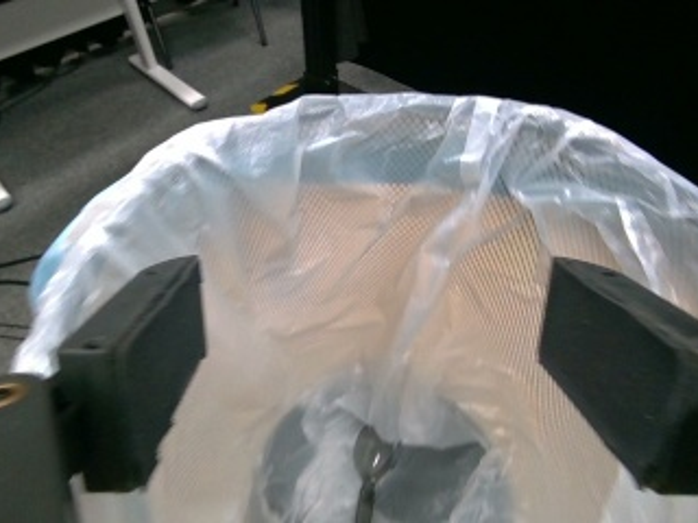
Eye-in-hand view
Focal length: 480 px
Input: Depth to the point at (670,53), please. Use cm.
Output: ~83.4 cm.
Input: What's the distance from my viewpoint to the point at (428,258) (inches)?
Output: ~10.2 in.
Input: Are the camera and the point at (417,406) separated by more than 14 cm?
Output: Yes.
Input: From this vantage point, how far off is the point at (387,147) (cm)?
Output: ~22.7 cm.
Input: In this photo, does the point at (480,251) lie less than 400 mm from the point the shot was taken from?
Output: Yes.
